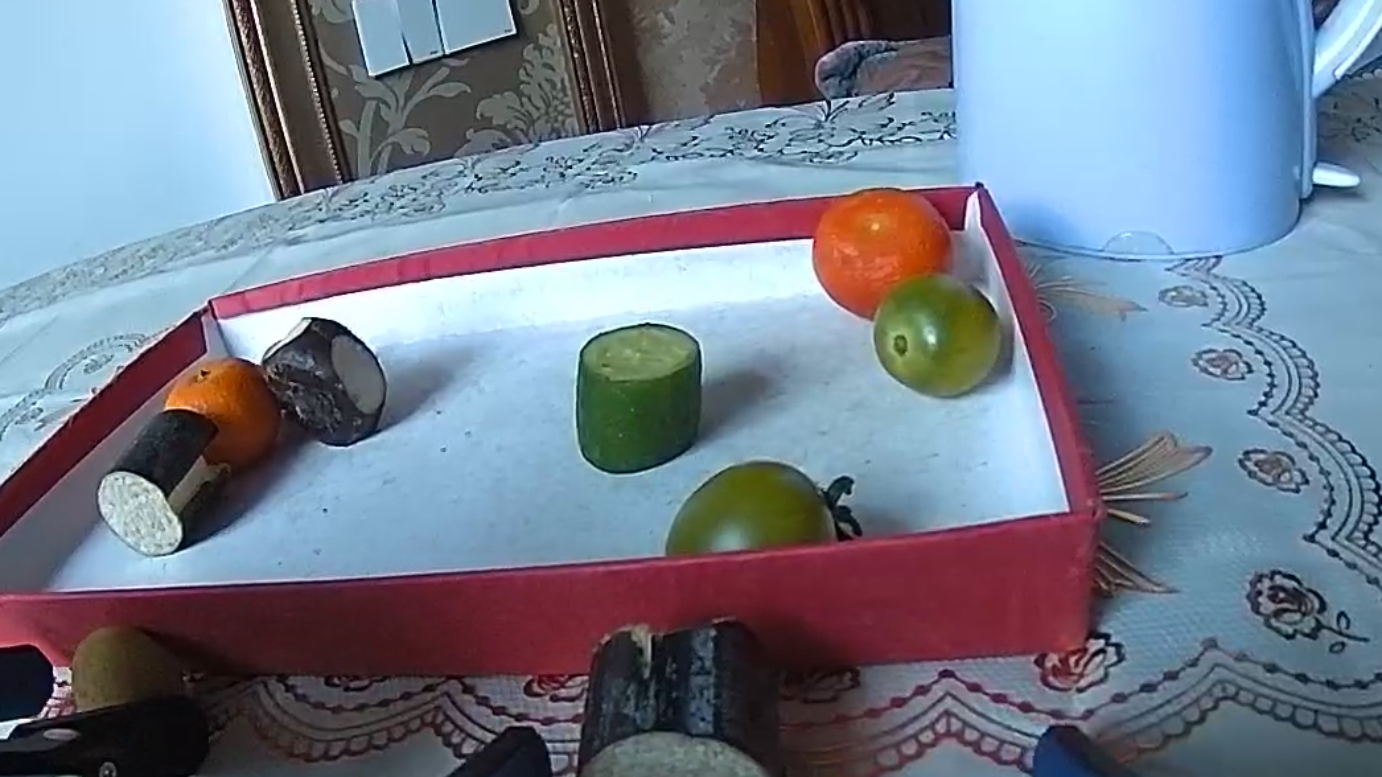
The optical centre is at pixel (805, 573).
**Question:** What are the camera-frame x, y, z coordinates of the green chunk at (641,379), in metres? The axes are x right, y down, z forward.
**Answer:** (-0.036, -0.030, 0.240)

